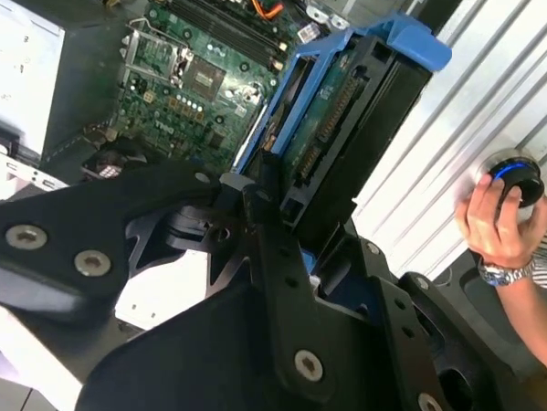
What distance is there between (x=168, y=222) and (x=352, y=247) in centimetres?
6.1

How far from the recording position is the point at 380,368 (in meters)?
0.08

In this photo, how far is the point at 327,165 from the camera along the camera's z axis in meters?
0.12

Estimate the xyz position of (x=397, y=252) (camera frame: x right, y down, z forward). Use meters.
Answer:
(0.196, 0.074, 0.570)

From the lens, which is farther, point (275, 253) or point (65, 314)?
point (275, 253)

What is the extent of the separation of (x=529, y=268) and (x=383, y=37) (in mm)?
564

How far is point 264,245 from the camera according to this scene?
0.292 feet

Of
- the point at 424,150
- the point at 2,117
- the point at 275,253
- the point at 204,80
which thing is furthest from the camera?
the point at 424,150

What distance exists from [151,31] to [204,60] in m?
0.07

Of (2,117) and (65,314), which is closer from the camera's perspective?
(65,314)

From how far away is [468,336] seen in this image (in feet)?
0.32

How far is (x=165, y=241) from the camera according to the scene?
106mm

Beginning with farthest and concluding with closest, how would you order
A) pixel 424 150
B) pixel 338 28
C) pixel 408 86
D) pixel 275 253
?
pixel 424 150 > pixel 338 28 > pixel 408 86 > pixel 275 253

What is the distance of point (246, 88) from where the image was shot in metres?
0.45

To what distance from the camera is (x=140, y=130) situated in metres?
0.49

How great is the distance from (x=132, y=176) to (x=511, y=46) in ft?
1.55

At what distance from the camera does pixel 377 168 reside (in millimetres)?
503

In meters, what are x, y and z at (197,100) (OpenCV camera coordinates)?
(-0.096, -0.132, 0.459)

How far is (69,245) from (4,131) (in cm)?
36.7

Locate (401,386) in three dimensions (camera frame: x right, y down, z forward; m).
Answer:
(0.024, 0.035, 0.068)

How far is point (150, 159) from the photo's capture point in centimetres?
43.6

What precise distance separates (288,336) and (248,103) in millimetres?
420

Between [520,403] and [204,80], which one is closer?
[520,403]
